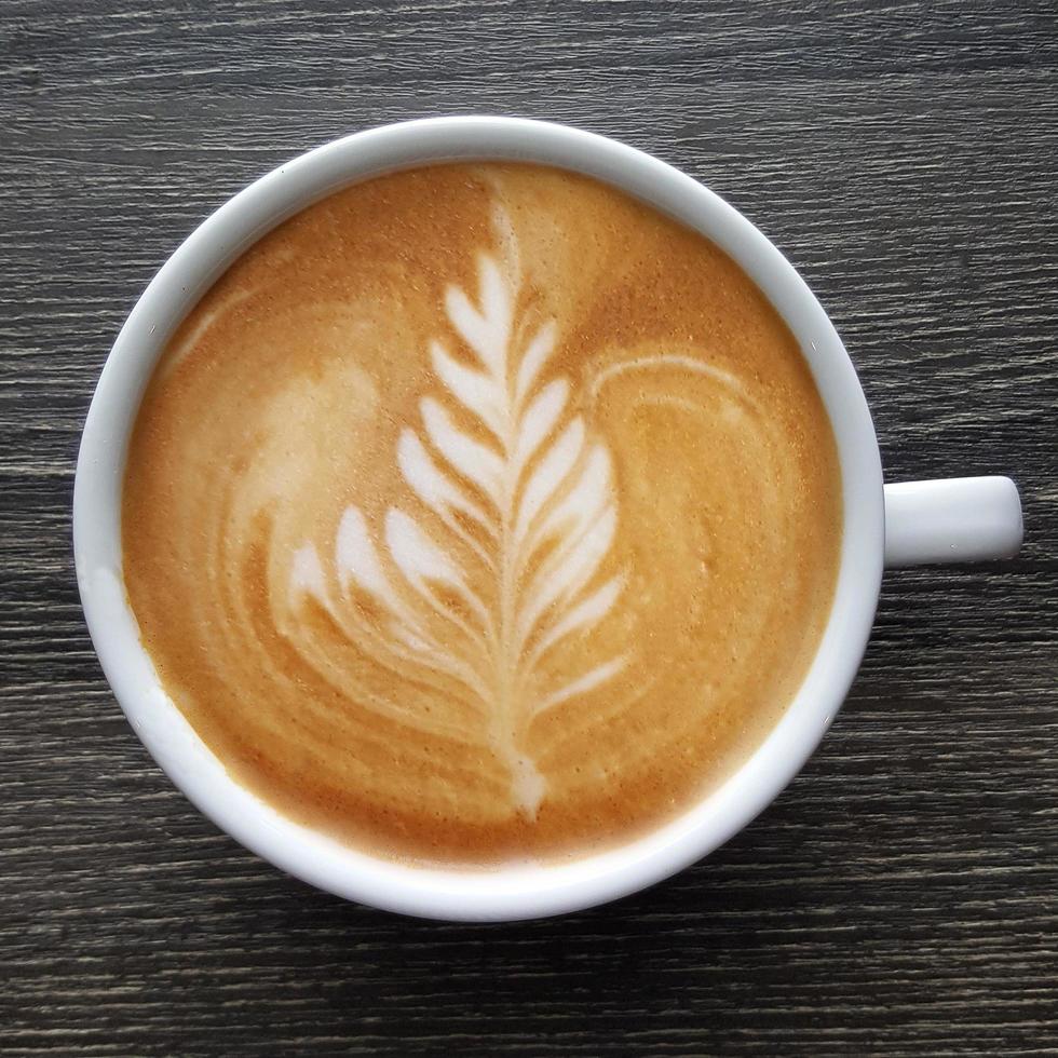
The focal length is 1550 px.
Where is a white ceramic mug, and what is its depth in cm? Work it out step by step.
Position in the image: (825, 681)
Edges: (73, 493), (1013, 552)
Span in the image = √((1013 - 73)² + (552 - 493)²) = 942 px
Real span ≈ 11.7 cm
Distance = focal length · real span / span in the image = 1550 · 11.7 / 942 = 19.3 cm
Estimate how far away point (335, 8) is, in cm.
22.1
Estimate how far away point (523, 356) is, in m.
0.192
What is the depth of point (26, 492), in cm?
21.9
